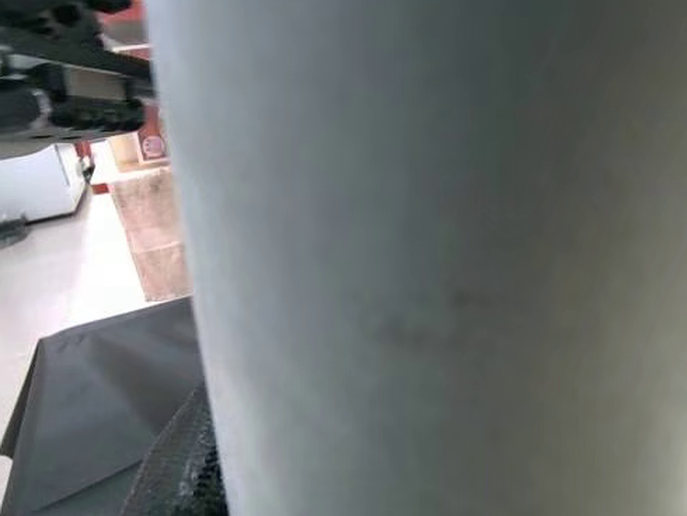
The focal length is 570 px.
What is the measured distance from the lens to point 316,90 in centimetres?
4.2

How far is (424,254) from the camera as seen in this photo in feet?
0.14

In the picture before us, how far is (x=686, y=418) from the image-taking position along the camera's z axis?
5.1 cm

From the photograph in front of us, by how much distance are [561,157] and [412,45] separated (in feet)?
0.04

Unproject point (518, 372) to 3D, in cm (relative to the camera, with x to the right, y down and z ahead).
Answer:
(1.4, 0.9, 4.6)

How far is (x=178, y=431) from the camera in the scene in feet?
0.23

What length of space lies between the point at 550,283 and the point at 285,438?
29mm

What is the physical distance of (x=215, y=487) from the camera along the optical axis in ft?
0.21

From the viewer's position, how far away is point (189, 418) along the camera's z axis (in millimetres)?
73

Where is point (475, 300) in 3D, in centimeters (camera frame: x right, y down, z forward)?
(1.0, 0.3, 4.4)

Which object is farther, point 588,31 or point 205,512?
point 205,512

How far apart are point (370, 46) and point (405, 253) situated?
15mm

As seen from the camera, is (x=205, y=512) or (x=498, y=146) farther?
(x=205, y=512)

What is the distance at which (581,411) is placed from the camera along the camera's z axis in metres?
0.05

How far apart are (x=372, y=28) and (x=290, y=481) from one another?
1.66 inches

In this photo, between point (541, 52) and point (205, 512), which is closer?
point (541, 52)

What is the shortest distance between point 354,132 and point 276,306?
1.7cm

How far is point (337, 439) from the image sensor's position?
2.04 inches

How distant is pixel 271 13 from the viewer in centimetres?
4.1

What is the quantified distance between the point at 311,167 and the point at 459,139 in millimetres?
11

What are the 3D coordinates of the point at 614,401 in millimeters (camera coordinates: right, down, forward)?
(23, 12, 48)
